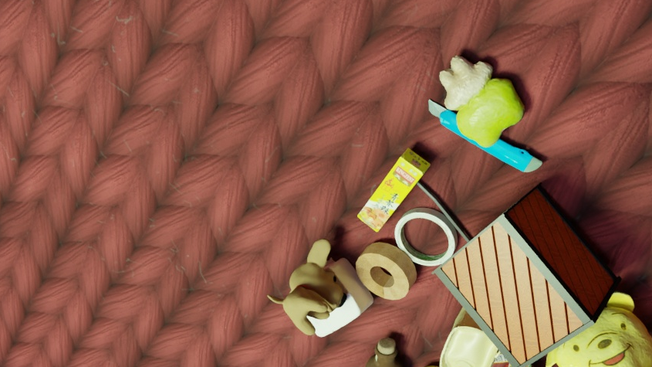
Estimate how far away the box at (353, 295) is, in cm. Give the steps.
Edge pixels: (307, 319), (361, 282)
Real size ≈ 10.8 cm
Size in the image = √((361 − 307)² + (319 − 282)²) = 65 px
Focal length ≈ 710 px
Distance = focal length × real size ÷ size in the image = 710 × 10.8 ÷ 65 = 118.0 cm
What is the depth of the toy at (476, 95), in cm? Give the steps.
Edge pixels: (452, 57), (514, 125)
Real size ≈ 11.8 cm
Size in the image = √((514 − 452)² + (125 − 57)²) = 92 px
Distance = focal length × real size ÷ size in the image = 710 × 11.8 ÷ 92 = 91.1 cm
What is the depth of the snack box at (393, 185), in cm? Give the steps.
Edge pixels: (419, 154), (367, 225)
Real size ≈ 12.7 cm
Size in the image = √((419 − 367)² + (225 − 154)²) = 88 px
Distance = focal length × real size ÷ size in the image = 710 × 12.7 ÷ 88 = 102.5 cm
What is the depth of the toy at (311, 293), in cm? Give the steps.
Edge pixels: (328, 240), (273, 302)
Real size ≈ 12.5 cm
Size in the image = √((328 − 273)² + (302 − 240)²) = 83 px
Distance = focal length × real size ÷ size in the image = 710 × 12.5 ÷ 83 = 106.9 cm
